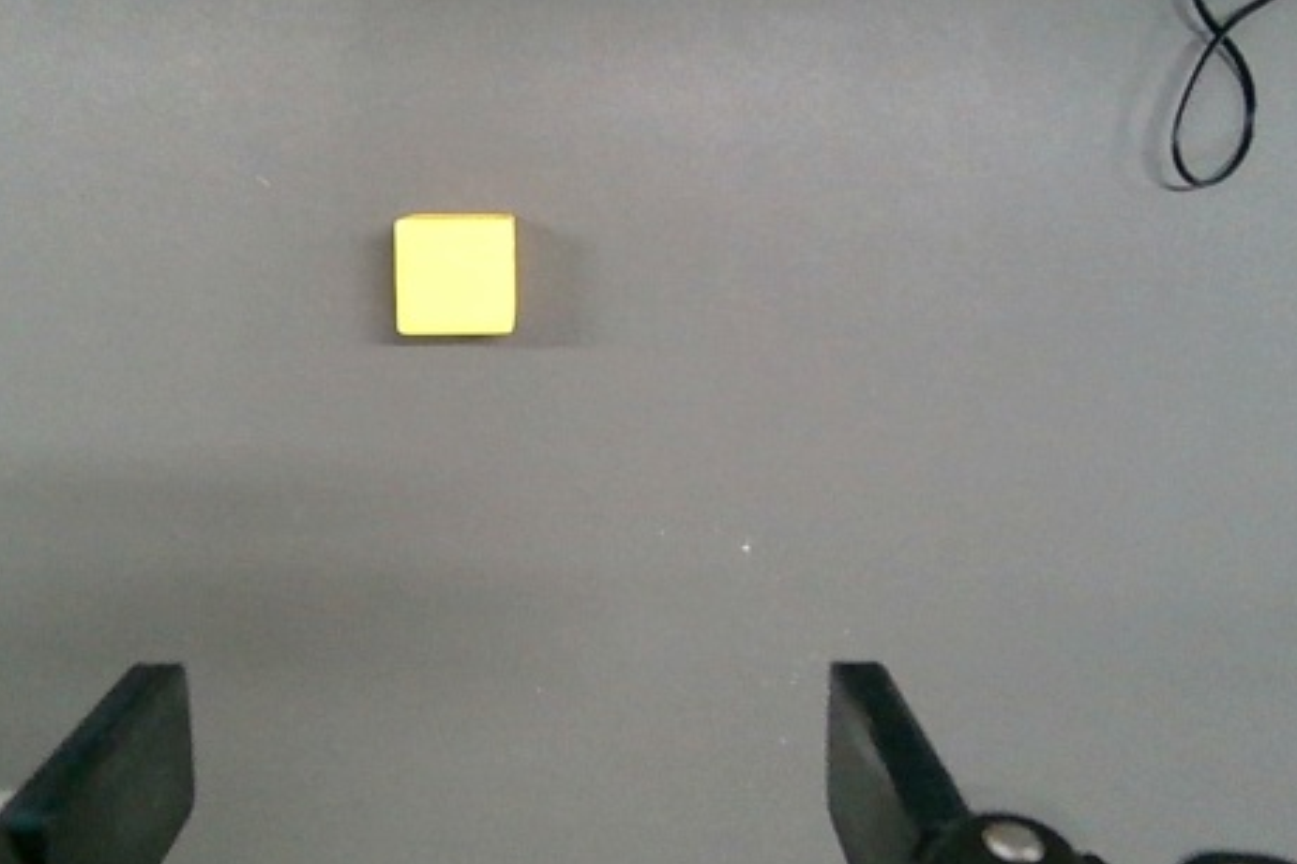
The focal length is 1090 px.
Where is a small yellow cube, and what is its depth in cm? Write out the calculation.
Pixel: (454, 257)
Endpoints: (395, 274), (513, 274)
Size in pixels = 513 − 395 = 118 px
Real size ≈ 5.0 cm
Depth = focal length × real size ÷ size in pixels = 1090 × 5.0 ÷ 118 = 46.2 cm
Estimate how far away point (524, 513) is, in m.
0.53
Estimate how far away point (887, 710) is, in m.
0.13
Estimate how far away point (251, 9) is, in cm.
49.7
